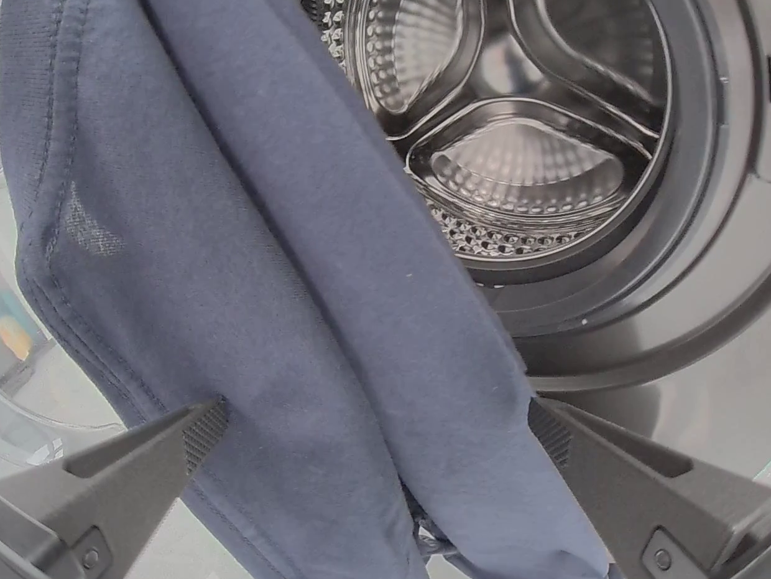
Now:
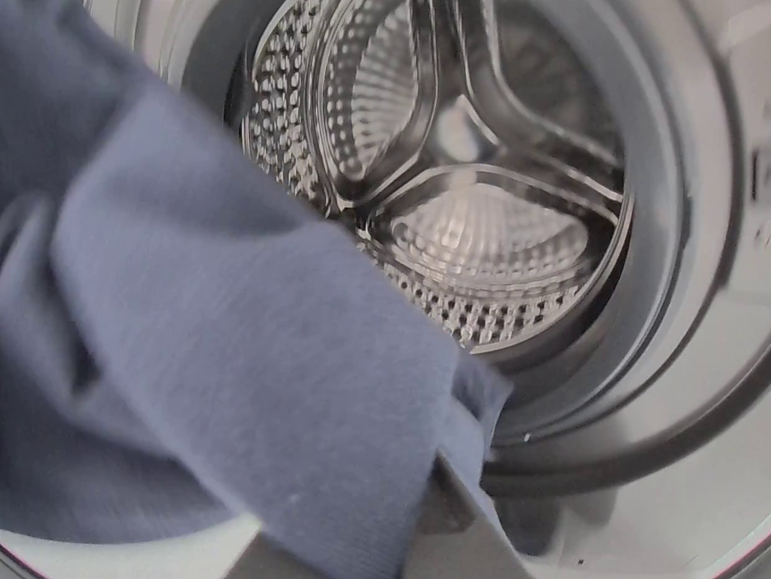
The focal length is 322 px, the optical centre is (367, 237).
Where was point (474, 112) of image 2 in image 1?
[519, 47]
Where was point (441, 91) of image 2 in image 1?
[486, 28]
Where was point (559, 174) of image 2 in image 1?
[598, 109]
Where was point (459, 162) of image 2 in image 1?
[501, 96]
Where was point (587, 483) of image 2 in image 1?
[633, 380]
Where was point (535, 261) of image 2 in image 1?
[570, 197]
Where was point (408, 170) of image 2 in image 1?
[450, 104]
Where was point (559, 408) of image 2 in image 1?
[614, 290]
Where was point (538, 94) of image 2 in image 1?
[577, 35]
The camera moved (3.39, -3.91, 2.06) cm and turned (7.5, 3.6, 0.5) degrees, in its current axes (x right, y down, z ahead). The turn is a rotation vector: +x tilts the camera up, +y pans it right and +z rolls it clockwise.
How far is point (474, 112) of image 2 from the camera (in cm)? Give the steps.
Same point in image 1: (519, 47)
Lens distortion: too large to triangulate
Estimated depth ≈ 35.9 cm
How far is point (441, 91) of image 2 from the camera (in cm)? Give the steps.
Same point in image 1: (486, 28)
Lens distortion: too large to triangulate
Estimated depth ≈ 36.5 cm
